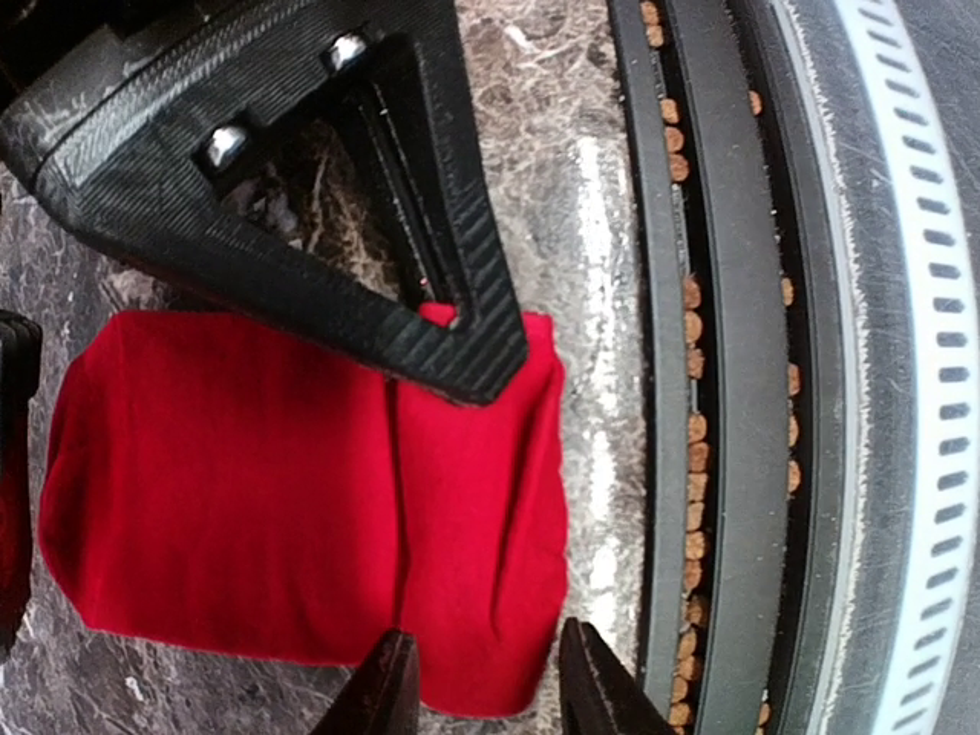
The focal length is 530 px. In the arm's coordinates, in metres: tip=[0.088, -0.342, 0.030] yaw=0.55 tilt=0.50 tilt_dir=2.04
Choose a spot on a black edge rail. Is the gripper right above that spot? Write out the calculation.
Black edge rail: at (668, 401)
Spot straight below the gripper: (487, 635)
Offset right in the image ≈ 0.043 m
Offset up in the image ≈ 0.045 m
Image right, in the arm's axes = (cos(yaw), sin(yaw)) = (cos(0.55), sin(0.55)) = (0.853, 0.523)
Image up, in the arm's axes = (-sin(yaw), cos(yaw)) = (-0.523, 0.853)
Move = offset right × image right + offset up × image up = 0.043 × (0.853, 0.523) + 0.045 × (-0.523, 0.853) = (0.013, 0.061) m
New position = tip + move = (0.088, -0.342) + (0.013, 0.061) = (0.101, -0.281) m
Distance to move = √(0.013² + 0.061²) = 0.062 m
Lined up (within 0.02 m)? 0.062 ≥ 0.02, so no
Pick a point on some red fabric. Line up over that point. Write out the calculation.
Red fabric: at (261, 498)
Spot straight below the gripper: (487, 635)
Offset right in the image ≈ -0.049 m
Offset up in the image ≈ 0.025 m
Image right, in the arm's axes = (cos(yaw), sin(yaw)) = (cos(0.55), sin(0.55)) = (0.853, 0.523)
Image up, in the arm's axes = (-sin(yaw), cos(yaw)) = (-0.523, 0.853)
Move = offset right × image right + offset up × image up = -0.049 × (0.853, 0.523) + 0.025 × (-0.523, 0.853) = (-0.055, -0.004) m
New position = tip + move = (0.088, -0.342) + (-0.055, -0.004) = (0.033, -0.346) m
Distance to move = √((-0.055)² + (-0.004)²) = 0.055 m
Already lined up (within 0.02 m)? 0.055 ≥ 0.02, so no
